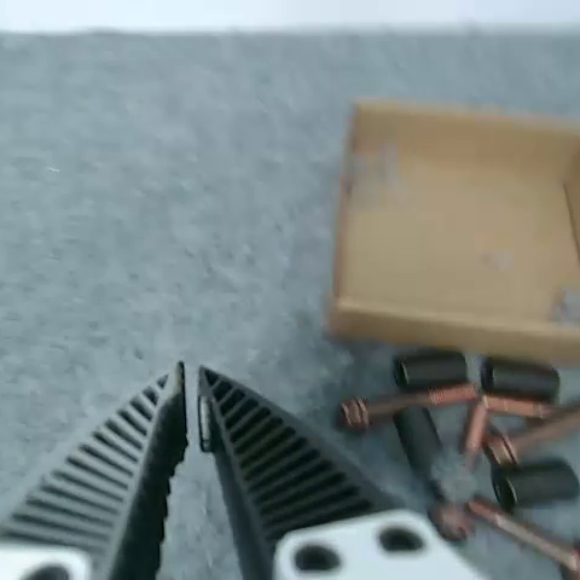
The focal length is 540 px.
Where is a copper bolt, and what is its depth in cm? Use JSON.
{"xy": [359, 413], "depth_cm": 27.4}
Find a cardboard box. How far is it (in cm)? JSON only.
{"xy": [477, 216], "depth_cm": 33.7}
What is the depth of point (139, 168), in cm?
36.7
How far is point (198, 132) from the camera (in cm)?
38.4
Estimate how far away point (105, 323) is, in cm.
31.0
